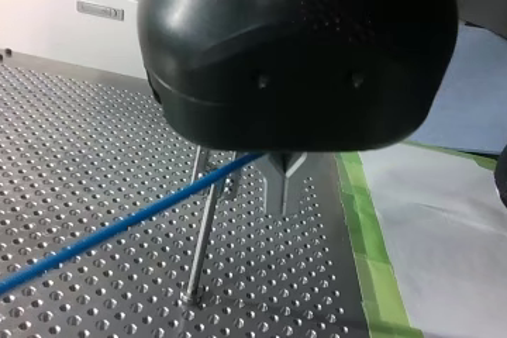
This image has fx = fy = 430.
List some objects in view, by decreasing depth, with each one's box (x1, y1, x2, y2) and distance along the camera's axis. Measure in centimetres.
green tape: [403, 141, 497, 170], 77.5 cm
green tape: [337, 154, 423, 338], 38.7 cm
metal rod: [186, 184, 221, 304], 34.3 cm

